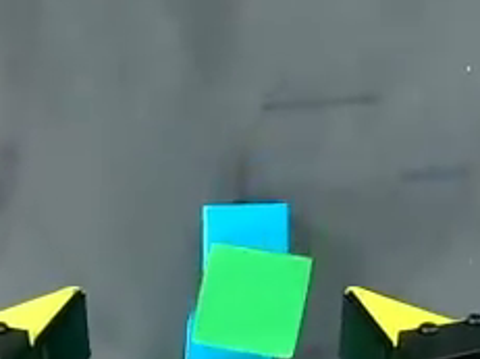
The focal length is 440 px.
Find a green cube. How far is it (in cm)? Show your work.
Location: (254, 289)
Opposite edges: (199, 291), (302, 309)
Apparent span = sqrt((302 - 199)^2 + (309 - 291)^2) = 105 px
Real span ≈ 2.9 cm
Distance from the camera = focal length * real span / apparent span = 440 * 2.9 / 105 = 12.2 cm
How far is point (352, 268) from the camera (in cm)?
17.3
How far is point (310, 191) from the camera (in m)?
0.18
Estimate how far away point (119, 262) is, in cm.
17.4
